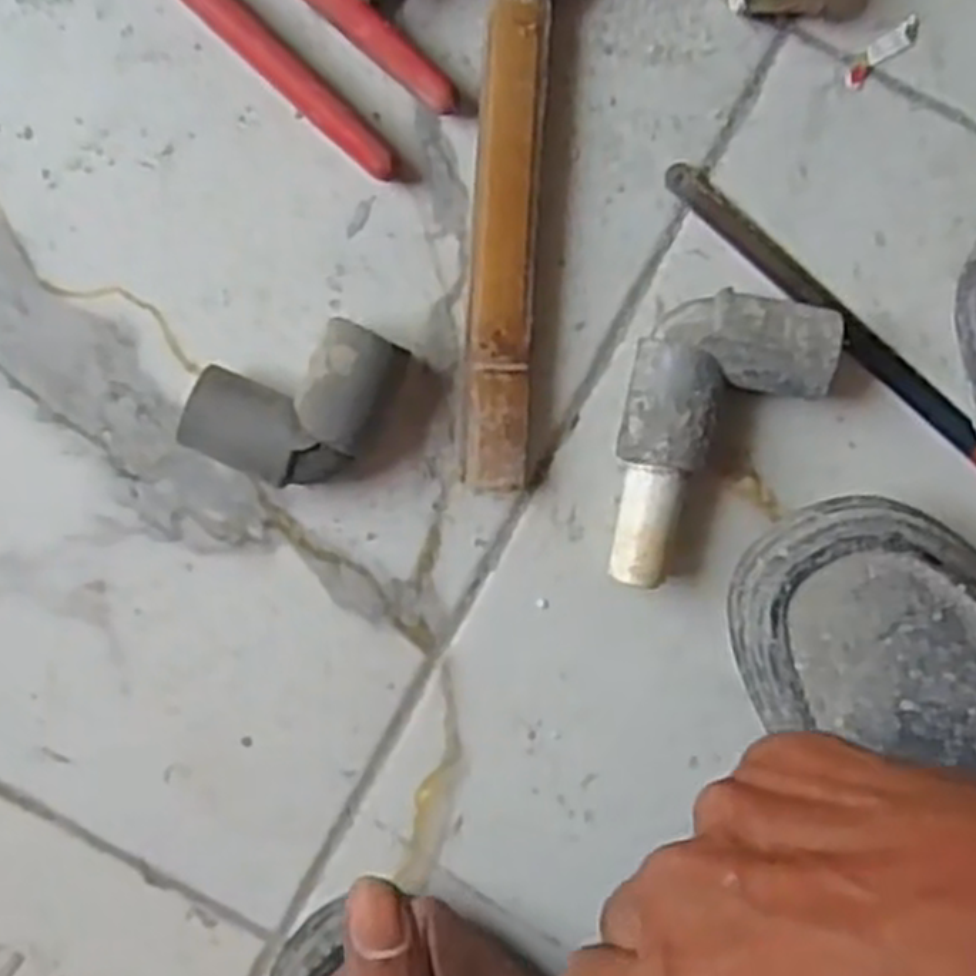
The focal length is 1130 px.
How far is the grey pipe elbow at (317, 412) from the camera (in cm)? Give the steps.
Edge pixels: (341, 317), (258, 480)
True span ≈ 6.8 cm
Apparent span = √((341 − 258)² + (480 − 317)²) = 183 px
Depth = focal length × true span ÷ apparent span = 1130 × 6.8 ÷ 183 = 42.0 cm
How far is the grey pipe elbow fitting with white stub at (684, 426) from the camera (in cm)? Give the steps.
Edge pixels: (837, 314), (608, 571)
True span ≈ 12.7 cm
Apparent span = √((837 − 608)² + (571 − 314)²) = 344 px
Depth = focal length × true span ÷ apparent span = 1130 × 12.7 ÷ 344 = 41.7 cm
